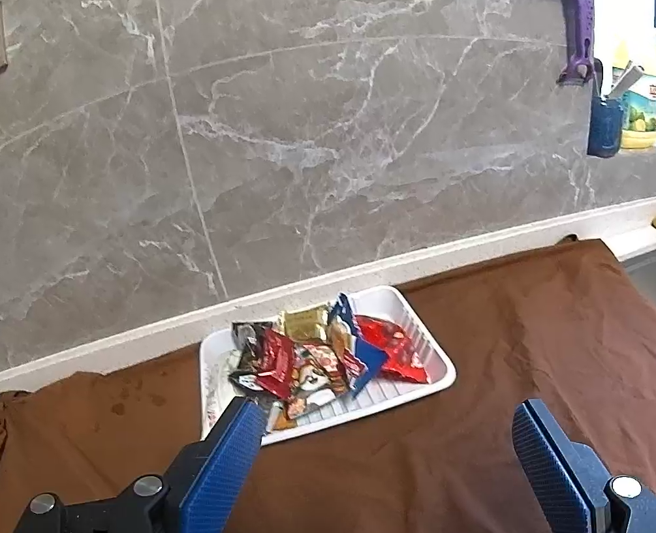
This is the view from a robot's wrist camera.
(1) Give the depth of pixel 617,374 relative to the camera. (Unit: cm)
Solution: 46.0
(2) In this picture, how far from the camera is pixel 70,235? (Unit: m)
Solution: 0.508
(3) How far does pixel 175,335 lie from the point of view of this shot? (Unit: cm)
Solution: 60.0
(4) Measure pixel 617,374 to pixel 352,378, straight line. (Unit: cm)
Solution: 38.9
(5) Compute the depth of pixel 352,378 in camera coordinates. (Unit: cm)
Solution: 50.4
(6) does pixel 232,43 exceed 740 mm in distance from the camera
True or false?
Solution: false
